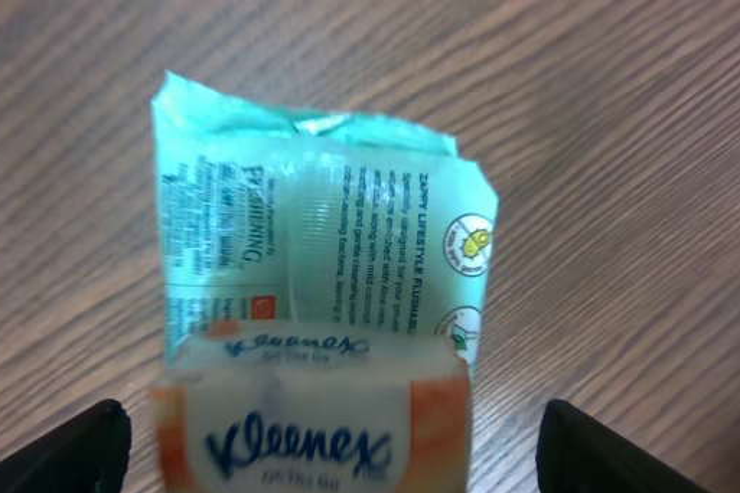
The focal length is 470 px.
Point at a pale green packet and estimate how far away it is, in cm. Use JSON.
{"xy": [328, 206], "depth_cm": 9.4}
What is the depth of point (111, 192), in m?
0.197
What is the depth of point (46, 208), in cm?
19.5
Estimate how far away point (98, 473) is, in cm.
8.2
